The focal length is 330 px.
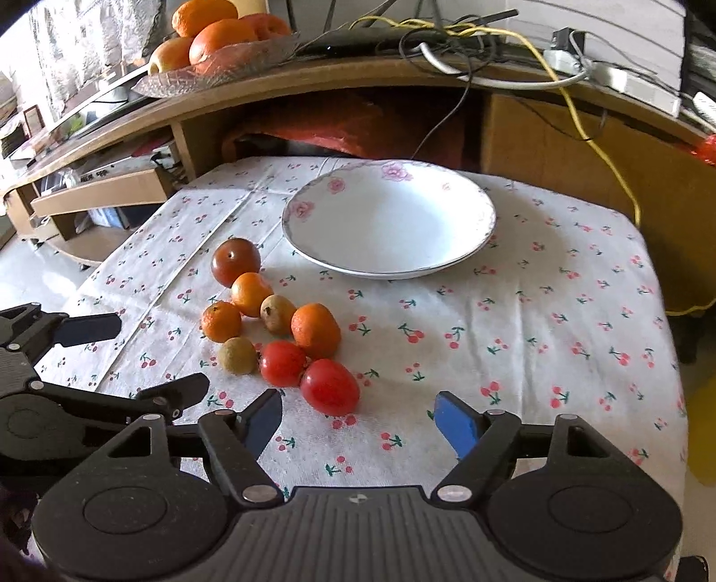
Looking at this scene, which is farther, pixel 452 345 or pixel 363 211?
pixel 363 211

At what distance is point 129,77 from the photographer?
0.459 metres

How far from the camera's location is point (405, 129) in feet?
1.350

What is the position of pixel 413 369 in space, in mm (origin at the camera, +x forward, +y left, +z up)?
(204, -33, -33)

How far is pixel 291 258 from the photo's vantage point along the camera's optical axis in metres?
0.288

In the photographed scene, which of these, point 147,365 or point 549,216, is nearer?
point 147,365

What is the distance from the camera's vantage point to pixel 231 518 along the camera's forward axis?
0.048 meters

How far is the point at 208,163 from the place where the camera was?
1.413ft

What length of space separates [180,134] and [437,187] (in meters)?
0.359

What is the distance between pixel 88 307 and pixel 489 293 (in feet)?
1.253

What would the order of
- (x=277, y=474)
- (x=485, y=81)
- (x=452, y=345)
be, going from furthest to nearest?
(x=485, y=81) → (x=452, y=345) → (x=277, y=474)

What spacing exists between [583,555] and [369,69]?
1.219ft

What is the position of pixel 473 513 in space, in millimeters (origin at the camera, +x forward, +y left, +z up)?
(50, -21, -36)

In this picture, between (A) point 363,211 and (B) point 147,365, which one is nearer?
(B) point 147,365

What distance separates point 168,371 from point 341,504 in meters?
0.211

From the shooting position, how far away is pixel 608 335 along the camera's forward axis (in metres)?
0.195

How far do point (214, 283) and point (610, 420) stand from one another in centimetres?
32.2

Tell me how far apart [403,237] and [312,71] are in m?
0.206

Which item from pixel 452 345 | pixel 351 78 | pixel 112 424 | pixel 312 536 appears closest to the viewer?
pixel 312 536

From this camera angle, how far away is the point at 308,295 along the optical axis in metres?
0.257

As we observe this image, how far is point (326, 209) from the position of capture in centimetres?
30.9

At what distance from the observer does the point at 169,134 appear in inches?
16.30

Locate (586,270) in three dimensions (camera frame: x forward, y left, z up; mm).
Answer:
(240, -198, 39)
